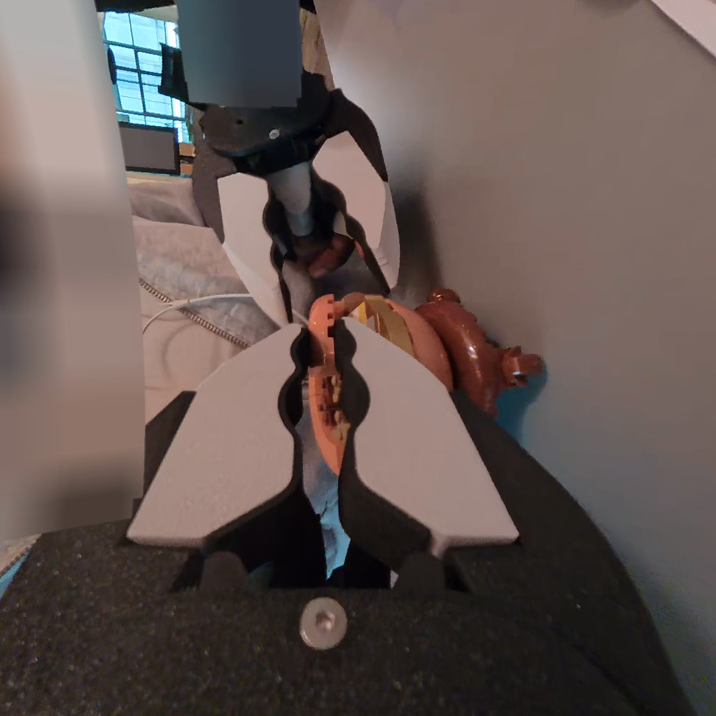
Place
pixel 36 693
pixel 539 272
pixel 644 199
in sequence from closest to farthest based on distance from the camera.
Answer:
pixel 36 693
pixel 644 199
pixel 539 272

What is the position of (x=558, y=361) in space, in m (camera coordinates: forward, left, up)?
(0.150, -0.073, -0.001)

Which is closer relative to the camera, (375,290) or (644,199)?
(644,199)

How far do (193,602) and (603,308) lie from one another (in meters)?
0.141

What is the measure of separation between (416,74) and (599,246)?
169 mm

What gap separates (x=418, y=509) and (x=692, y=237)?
10.7 centimetres

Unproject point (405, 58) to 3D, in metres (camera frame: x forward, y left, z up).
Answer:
(0.243, -0.028, 0.186)

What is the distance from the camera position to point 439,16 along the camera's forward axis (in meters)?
0.209

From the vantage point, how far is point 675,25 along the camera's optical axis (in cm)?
11.3

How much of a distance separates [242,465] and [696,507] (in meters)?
0.121

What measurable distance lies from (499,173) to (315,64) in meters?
0.492

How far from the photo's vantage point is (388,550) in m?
0.071

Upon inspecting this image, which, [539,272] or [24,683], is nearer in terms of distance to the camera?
[24,683]

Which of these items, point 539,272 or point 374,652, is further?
point 539,272

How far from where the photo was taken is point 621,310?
12.9 cm

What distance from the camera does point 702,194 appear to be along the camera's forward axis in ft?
0.357

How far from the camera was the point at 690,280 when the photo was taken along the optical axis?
112 mm

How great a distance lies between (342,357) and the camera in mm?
123

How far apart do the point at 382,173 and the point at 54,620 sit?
0.654ft

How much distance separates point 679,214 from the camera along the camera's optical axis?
0.114 meters

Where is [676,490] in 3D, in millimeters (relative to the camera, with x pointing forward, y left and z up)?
(117, -89, -37)

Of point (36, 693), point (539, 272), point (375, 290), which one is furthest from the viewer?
point (375, 290)

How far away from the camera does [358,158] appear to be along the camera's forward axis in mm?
197
